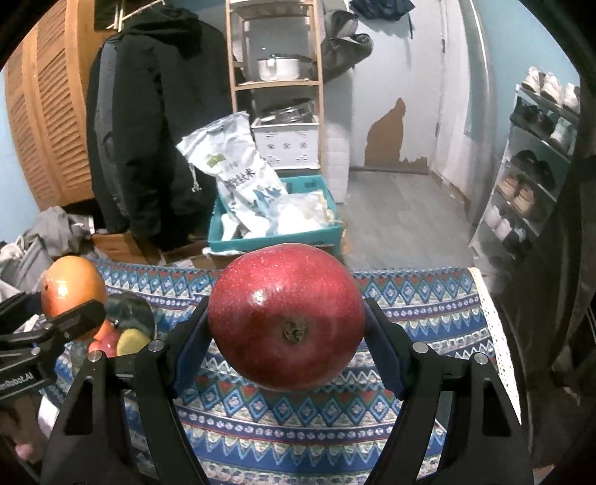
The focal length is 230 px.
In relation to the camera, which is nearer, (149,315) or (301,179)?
(149,315)

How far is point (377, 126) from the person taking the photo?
4.514 ft

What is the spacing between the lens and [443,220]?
113.2 cm

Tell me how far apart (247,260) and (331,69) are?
826 millimetres

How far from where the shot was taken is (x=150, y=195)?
599 millimetres

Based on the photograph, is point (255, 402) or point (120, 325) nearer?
point (255, 402)

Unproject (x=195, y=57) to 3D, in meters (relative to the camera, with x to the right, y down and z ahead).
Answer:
(-0.317, -0.630, 0.553)

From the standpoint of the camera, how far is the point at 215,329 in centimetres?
9.0

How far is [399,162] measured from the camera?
60.69 inches

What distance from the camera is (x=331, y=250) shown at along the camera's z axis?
609 mm

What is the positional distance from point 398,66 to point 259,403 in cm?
176.8

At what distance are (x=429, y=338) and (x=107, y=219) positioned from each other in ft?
3.24

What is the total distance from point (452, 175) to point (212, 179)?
1.62 m

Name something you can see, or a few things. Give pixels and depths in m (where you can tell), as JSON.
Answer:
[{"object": "red apple", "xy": [286, 317], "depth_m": 0.084}, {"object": "orange", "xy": [73, 291]}, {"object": "plate", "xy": [138, 310], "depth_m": 0.368}, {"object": "yellow fruit", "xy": [132, 341], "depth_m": 0.283}]

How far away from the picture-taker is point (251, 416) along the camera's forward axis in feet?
0.84

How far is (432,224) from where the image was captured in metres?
1.11

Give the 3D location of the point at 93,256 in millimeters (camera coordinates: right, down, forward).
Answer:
(-945, 75, 819)

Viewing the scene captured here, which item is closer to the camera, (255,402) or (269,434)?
(269,434)
